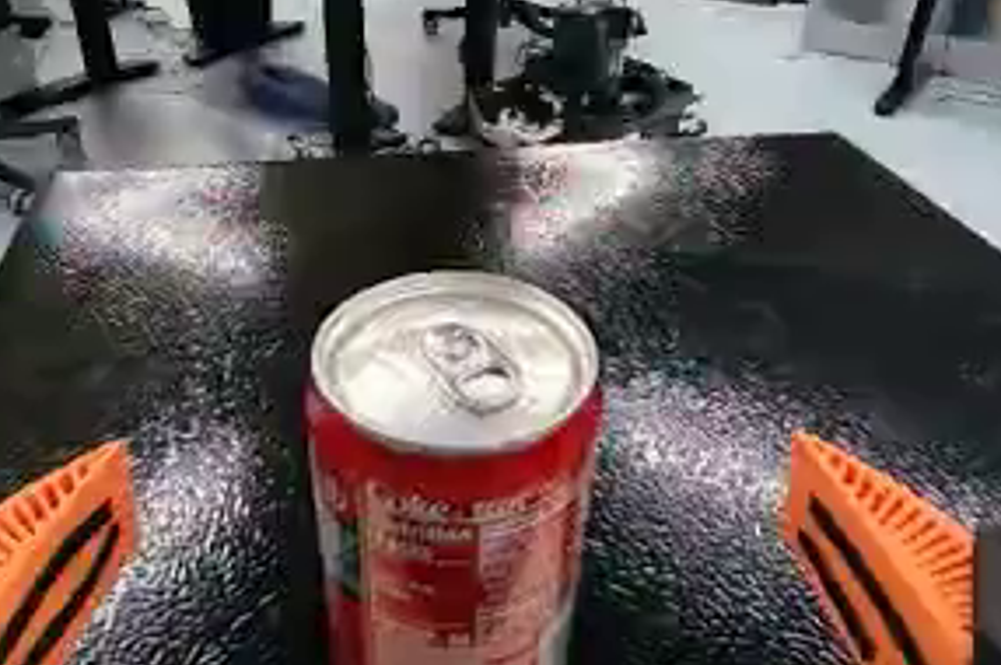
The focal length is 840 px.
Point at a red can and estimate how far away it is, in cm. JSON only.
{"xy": [453, 411], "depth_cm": 14.6}
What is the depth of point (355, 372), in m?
0.154
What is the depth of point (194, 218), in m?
0.410
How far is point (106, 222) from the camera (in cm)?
40.3
